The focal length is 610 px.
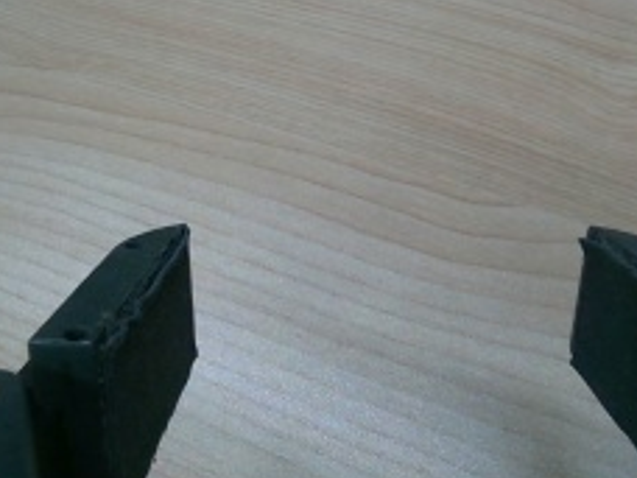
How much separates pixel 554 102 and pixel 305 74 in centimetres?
7.6

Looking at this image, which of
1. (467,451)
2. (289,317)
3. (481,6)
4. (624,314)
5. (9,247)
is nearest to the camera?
(624,314)

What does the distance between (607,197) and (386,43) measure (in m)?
0.085

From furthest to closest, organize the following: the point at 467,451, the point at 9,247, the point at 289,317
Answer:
the point at 9,247 → the point at 289,317 → the point at 467,451

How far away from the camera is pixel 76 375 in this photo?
66 mm

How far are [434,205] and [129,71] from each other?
11.5 cm

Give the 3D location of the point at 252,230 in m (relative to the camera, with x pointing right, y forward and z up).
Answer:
(-0.017, 0.162, 0.002)

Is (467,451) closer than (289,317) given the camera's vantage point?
Yes

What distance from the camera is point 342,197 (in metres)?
0.164

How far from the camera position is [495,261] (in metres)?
0.147

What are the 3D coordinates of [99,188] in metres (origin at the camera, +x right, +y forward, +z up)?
(-0.064, 0.177, 0.015)

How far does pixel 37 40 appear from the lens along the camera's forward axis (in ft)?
0.728

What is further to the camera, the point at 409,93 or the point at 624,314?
the point at 409,93

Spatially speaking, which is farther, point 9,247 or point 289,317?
point 9,247

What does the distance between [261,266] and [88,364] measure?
0.090 m

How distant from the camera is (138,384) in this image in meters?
0.075

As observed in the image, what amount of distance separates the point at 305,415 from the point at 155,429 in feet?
0.185

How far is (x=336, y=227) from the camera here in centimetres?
15.8

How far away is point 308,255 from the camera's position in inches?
6.10

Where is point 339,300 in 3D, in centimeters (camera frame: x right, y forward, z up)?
(0.5, 14.7, -1.5)

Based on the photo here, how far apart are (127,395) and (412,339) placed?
80mm

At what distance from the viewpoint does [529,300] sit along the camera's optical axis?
14.0 centimetres

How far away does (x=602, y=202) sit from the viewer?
0.498ft
